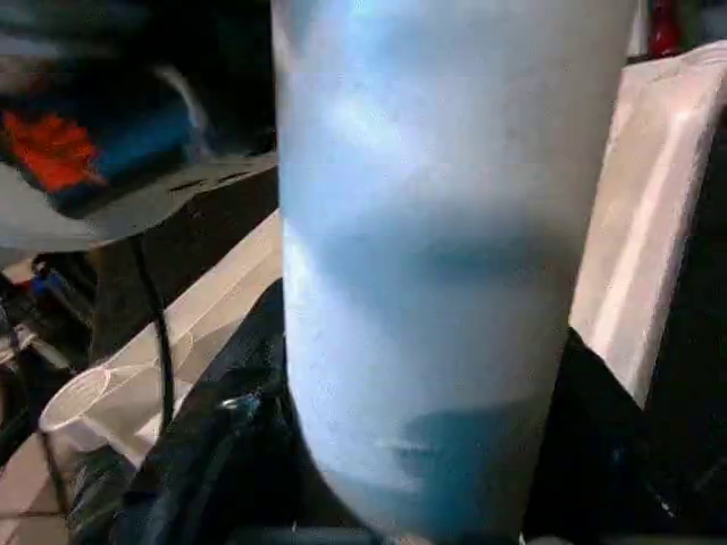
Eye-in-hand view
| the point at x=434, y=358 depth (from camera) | 2.3 inches |
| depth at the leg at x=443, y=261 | 2.1 inches |
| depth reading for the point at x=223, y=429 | 2.5 inches |
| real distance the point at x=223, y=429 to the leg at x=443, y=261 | 1.5 inches |
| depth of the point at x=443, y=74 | 1.8 inches |
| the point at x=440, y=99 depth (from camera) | 1.8 inches |
